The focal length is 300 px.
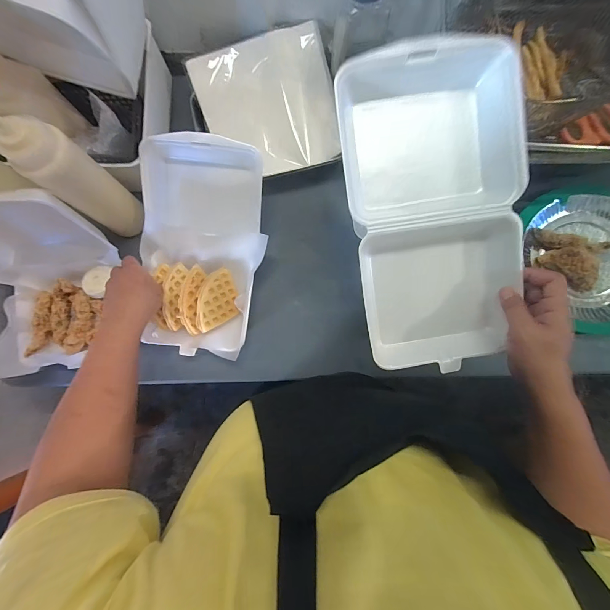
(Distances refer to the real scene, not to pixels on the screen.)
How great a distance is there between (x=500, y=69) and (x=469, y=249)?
18.9cm

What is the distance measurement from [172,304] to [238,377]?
0.170 m

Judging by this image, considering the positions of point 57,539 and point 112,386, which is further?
point 112,386

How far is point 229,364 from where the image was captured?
537 mm

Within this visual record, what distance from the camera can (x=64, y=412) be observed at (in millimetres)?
304

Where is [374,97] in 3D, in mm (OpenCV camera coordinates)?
(79, -237, 345)

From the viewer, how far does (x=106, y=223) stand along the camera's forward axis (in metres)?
0.496

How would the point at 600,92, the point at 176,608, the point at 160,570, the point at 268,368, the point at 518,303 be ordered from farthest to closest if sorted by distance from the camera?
1. the point at 268,368
2. the point at 600,92
3. the point at 518,303
4. the point at 160,570
5. the point at 176,608

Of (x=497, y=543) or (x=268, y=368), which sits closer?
(x=497, y=543)

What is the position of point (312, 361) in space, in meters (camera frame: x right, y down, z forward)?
(0.015, 0.109, 0.578)

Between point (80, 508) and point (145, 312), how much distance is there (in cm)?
21.8

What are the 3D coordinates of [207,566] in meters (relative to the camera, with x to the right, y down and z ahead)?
(-0.054, 0.147, 0.169)

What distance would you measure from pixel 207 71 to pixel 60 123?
25.1 cm

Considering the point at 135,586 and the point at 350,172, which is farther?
the point at 350,172

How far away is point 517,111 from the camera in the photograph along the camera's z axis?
0.318 metres

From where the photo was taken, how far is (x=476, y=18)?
1.589 ft

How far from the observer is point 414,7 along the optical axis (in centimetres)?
49.4

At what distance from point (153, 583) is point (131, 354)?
258mm

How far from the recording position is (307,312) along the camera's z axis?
0.590m

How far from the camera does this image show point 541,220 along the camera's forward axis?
54.2cm

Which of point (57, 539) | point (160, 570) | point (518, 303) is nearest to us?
point (160, 570)

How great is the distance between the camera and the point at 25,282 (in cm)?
51.7

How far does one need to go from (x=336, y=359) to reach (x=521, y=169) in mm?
385
